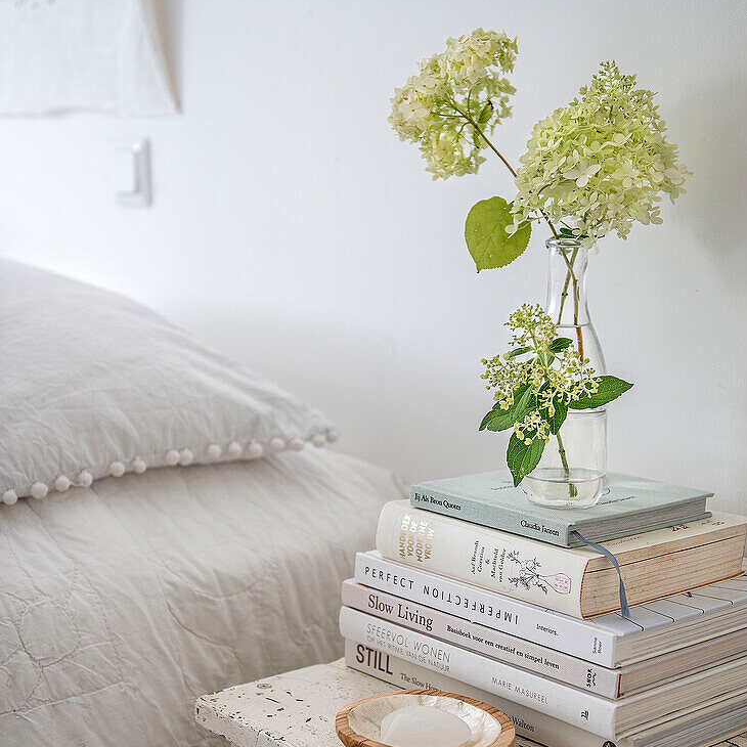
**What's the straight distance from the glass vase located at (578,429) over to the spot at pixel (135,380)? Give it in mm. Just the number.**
433

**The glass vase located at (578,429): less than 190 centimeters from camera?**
yes

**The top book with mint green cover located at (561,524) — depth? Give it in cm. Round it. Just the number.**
101

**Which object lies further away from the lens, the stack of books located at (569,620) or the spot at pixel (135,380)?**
spot at pixel (135,380)

